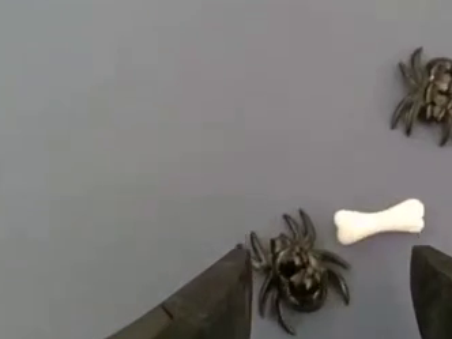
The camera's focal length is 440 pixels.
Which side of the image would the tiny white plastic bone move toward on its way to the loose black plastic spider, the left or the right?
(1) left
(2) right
1
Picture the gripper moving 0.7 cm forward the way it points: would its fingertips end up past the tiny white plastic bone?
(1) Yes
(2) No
2
